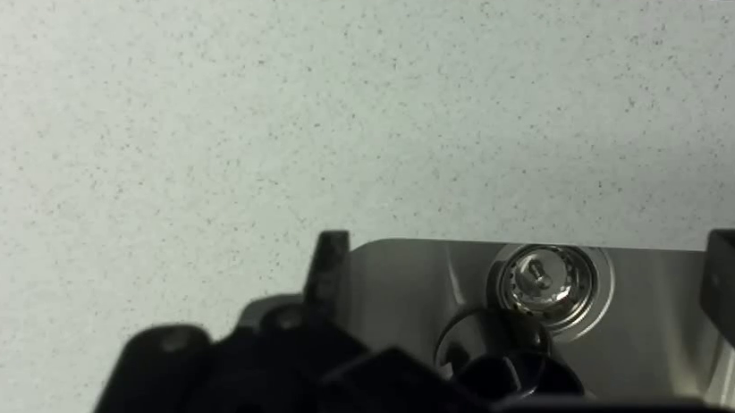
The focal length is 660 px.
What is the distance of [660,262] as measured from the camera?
576 millimetres

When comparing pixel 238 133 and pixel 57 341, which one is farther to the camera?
pixel 57 341

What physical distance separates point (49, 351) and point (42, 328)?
0.017 metres

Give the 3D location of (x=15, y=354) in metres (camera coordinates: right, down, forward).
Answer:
(-0.222, 0.093, 0.432)

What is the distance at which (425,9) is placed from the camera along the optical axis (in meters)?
0.355

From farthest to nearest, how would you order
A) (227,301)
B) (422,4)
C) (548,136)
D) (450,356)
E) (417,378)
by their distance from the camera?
(450,356)
(227,301)
(548,136)
(422,4)
(417,378)

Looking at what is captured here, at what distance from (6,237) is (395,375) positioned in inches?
14.97

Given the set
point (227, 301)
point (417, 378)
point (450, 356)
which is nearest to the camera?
point (417, 378)

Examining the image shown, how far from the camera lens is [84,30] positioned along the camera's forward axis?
0.362 m

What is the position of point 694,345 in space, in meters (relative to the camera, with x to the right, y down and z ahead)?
(0.300, 0.127, 0.596)

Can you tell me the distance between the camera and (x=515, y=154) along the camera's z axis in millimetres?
382

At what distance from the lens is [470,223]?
0.397 meters

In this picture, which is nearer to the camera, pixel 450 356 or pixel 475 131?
pixel 475 131

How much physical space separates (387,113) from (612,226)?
15.4 centimetres

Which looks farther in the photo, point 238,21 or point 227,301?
point 227,301

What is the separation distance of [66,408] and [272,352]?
0.394 meters

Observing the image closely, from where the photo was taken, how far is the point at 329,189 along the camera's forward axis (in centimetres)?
39.2

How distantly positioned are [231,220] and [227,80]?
0.085m

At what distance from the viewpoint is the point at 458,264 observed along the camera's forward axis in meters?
0.581

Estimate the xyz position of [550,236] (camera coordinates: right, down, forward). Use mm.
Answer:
(112, 18, 399)

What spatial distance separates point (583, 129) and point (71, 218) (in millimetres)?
308

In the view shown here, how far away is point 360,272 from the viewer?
1.883 feet

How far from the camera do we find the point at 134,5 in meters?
0.357
